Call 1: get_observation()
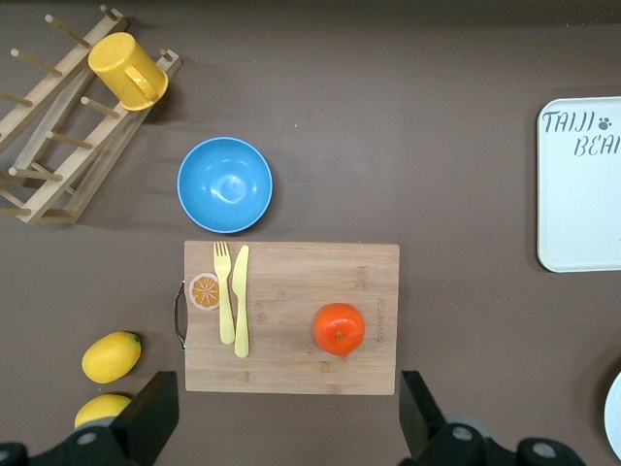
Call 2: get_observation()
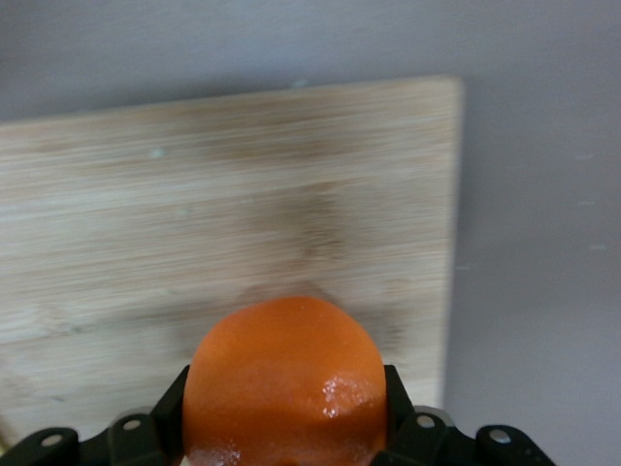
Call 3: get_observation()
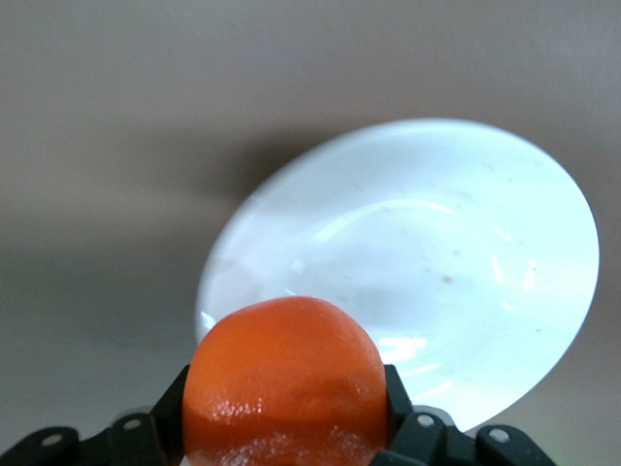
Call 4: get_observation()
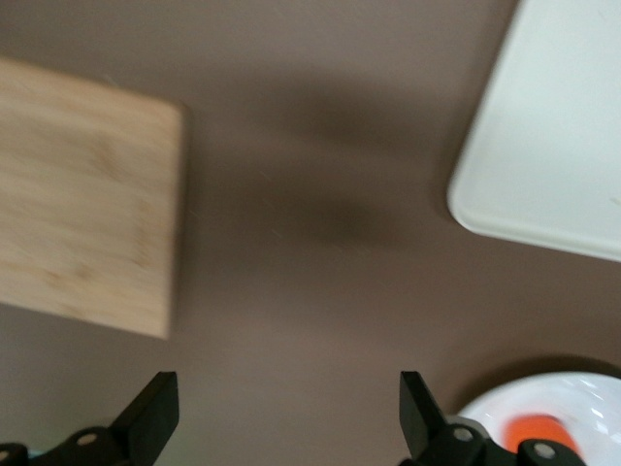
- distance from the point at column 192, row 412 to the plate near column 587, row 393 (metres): 0.453
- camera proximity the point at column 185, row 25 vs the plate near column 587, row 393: point at column 185, row 25
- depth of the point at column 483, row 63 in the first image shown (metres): 0.569
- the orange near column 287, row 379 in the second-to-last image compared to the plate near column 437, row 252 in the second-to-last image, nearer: orange
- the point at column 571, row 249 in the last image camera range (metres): 0.327
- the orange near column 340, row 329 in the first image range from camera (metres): 0.523
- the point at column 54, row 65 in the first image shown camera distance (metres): 0.570
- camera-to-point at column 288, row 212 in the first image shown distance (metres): 0.584
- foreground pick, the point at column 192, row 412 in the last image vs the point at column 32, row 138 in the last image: point at column 32, row 138 in the last image
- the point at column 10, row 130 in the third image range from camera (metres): 0.172
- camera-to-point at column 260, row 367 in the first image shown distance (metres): 0.586
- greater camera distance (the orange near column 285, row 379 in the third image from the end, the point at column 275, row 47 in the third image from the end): point at column 275, row 47 in the third image from the end
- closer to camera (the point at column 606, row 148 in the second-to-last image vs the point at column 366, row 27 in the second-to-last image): point at column 366, row 27 in the second-to-last image
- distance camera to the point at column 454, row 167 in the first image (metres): 0.579
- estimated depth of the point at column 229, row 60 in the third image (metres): 0.171
